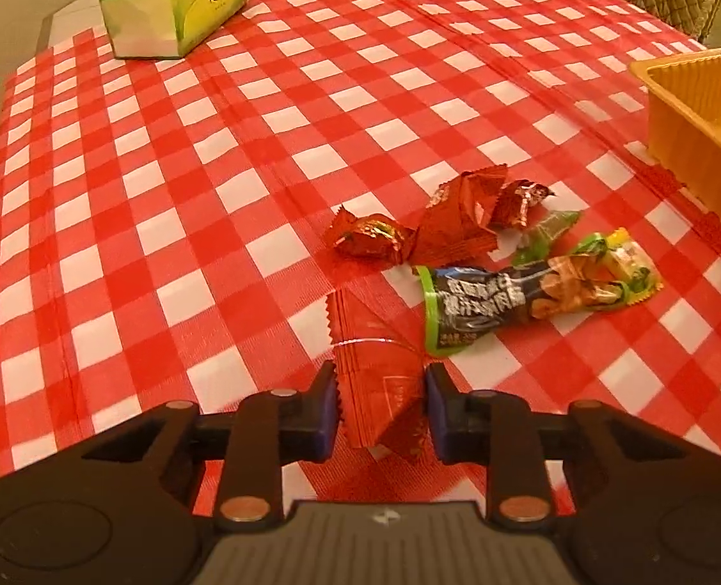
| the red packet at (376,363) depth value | 137 mm. |
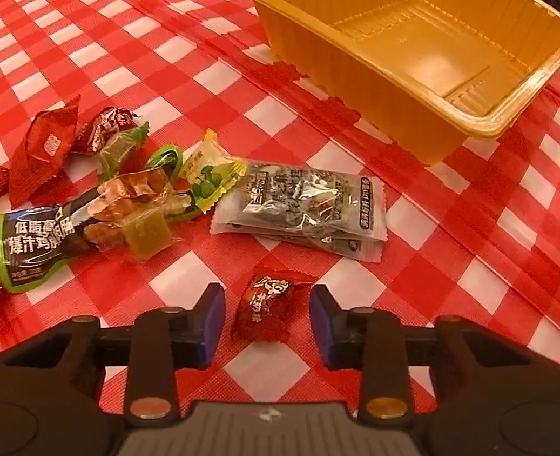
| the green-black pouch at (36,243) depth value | 176 mm. |
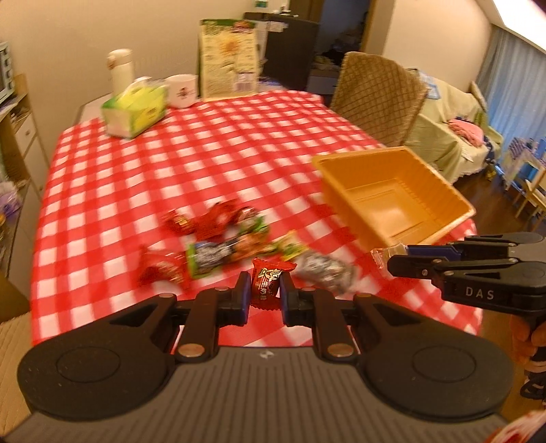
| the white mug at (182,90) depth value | 597 mm. |
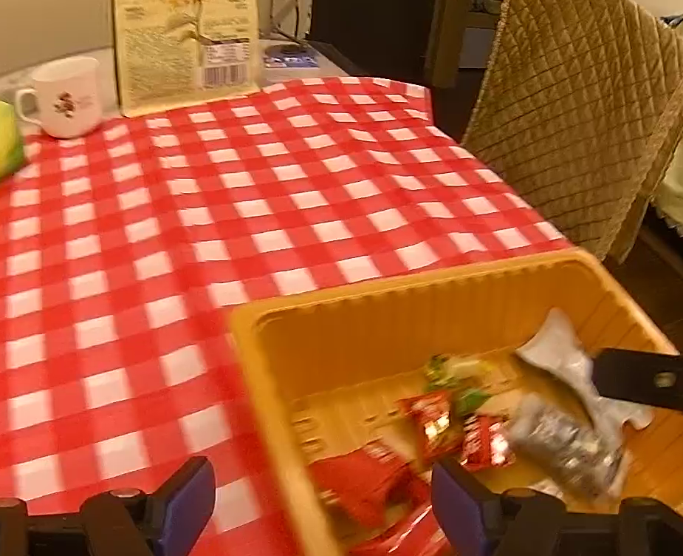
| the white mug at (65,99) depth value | 570 mm. |
